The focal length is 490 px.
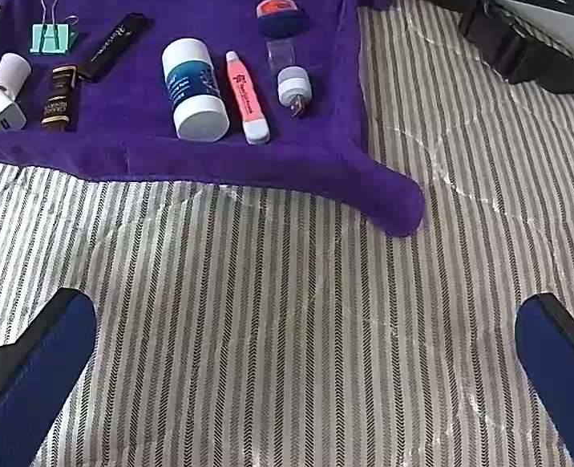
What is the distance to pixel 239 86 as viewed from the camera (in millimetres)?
341

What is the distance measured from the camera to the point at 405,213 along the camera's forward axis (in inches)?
11.40

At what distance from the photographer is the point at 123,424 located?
0.254 meters

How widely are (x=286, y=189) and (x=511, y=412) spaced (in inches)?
7.75

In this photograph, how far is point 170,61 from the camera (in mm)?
328

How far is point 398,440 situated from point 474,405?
0.047 metres

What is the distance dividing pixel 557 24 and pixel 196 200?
0.329m

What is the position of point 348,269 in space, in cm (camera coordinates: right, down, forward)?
(3.7, 2.2, 29.6)

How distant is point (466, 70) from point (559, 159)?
0.109m

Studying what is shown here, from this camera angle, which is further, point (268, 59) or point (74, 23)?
point (74, 23)

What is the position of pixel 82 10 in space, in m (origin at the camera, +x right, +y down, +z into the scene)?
(-0.198, -0.204, 0.406)

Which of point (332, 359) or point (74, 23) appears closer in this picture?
point (332, 359)

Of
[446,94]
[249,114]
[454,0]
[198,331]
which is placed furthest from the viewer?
[454,0]

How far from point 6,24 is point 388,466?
464 millimetres

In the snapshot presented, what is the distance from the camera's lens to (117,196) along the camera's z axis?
0.322 meters

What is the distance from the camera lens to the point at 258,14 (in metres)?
0.372

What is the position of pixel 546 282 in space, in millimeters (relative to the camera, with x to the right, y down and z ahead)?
(165, 36, 285)

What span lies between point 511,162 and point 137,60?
304 millimetres

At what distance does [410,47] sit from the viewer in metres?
0.381

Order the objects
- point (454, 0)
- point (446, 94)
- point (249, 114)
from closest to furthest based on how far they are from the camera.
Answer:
point (249, 114), point (446, 94), point (454, 0)

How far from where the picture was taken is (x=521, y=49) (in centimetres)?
33.3

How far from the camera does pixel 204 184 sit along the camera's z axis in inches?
12.79

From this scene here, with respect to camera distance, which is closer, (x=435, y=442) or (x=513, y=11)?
(x=435, y=442)
